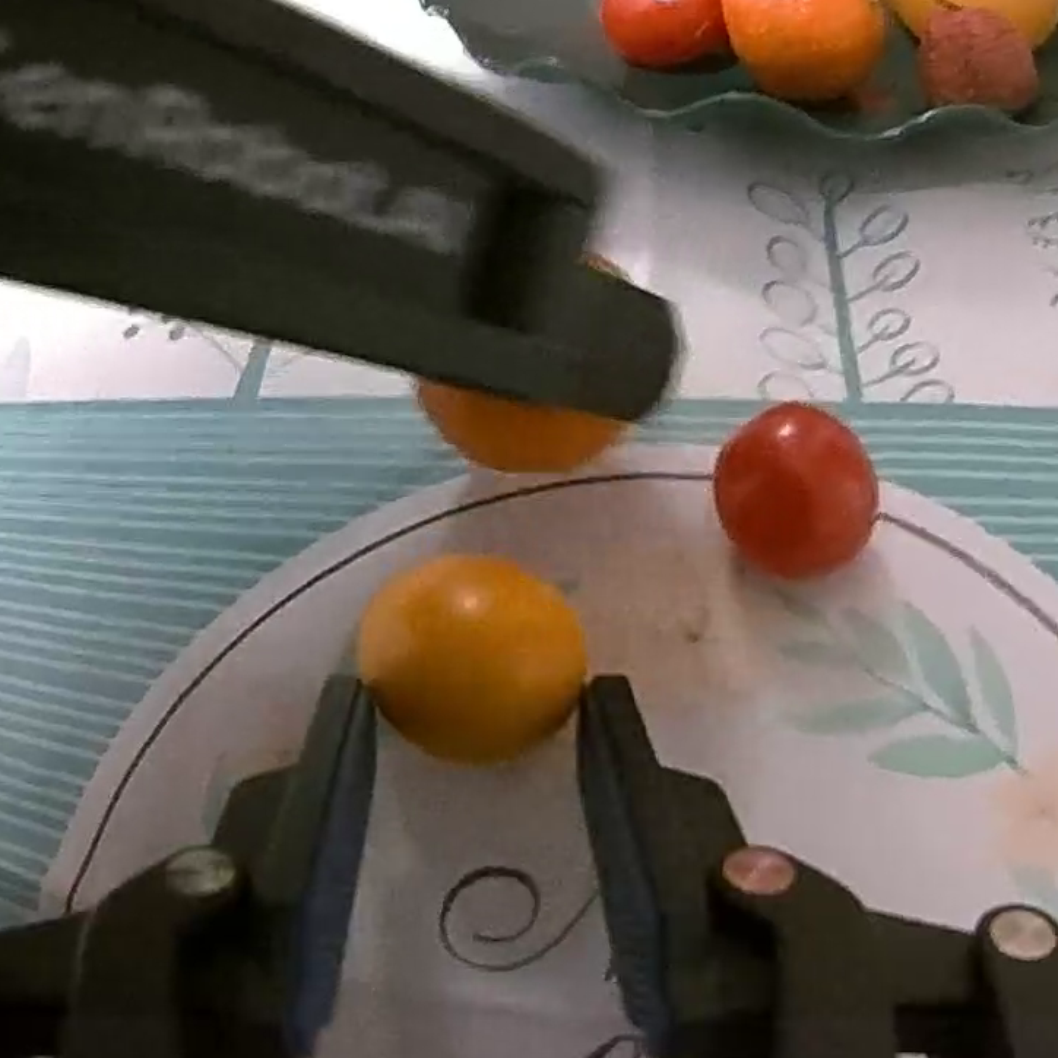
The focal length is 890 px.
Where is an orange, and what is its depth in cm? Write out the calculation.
Position in the image: (466, 646)
Opposite edges: (419, 565), (530, 748)
Size in the image = sqrt((530 - 419)^2 + (748 - 565)^2) = 214 px
Actual size ≈ 3.0 cm
Distance from the camera = focal length * actual size / size in the image = 890 * 3.0 / 214 = 12.5 cm
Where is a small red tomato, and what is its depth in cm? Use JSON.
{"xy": [791, 474], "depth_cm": 13.0}
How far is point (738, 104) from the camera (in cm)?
17.3
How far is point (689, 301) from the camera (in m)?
0.18
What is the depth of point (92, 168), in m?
0.04
